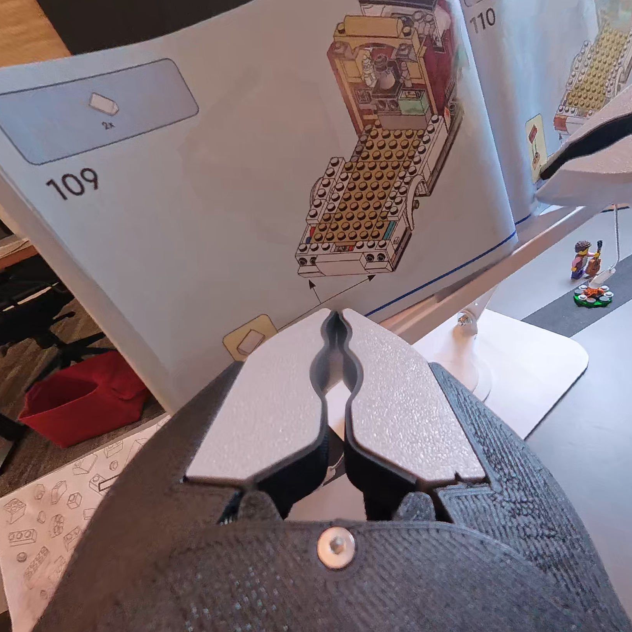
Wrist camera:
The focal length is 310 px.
### Next, the distance between the spot at pixel x=283, y=2 and the spot at pixel x=174, y=491.
a) 14.8 cm
b) 31.7 cm
a

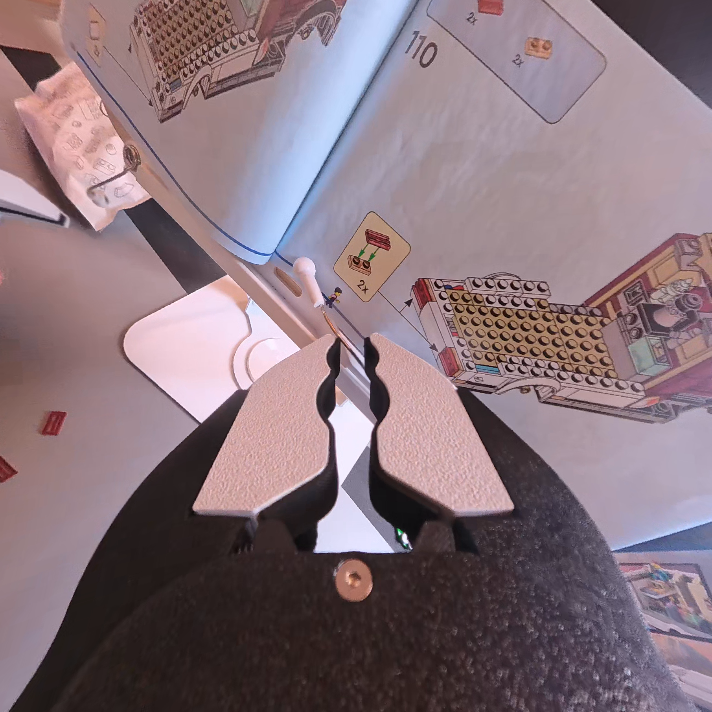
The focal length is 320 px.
### Next, the distance between the spot at pixel x=343, y=692 and the spot at pixel x=384, y=105.
a) 14.6 cm
b) 8.8 cm
a

